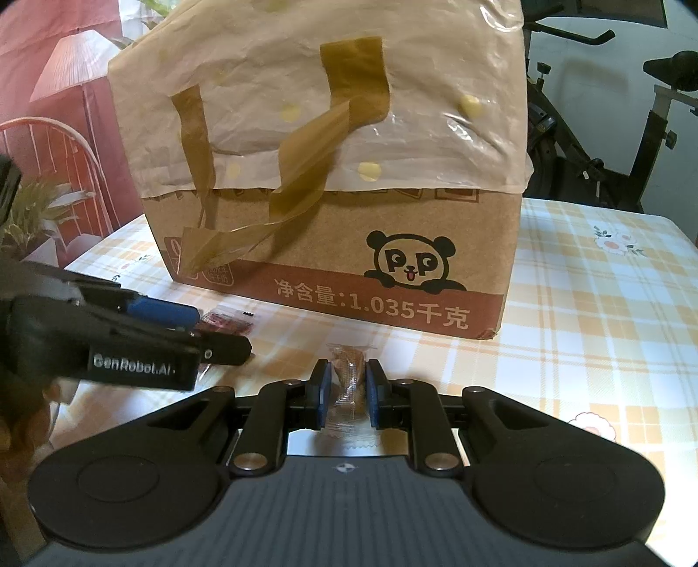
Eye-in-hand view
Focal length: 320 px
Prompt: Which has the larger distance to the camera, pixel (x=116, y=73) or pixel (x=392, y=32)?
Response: pixel (x=116, y=73)

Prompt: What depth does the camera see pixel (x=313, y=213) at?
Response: About 17.3 cm.

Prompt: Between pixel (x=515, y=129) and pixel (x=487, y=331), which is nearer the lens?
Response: That would be pixel (x=515, y=129).

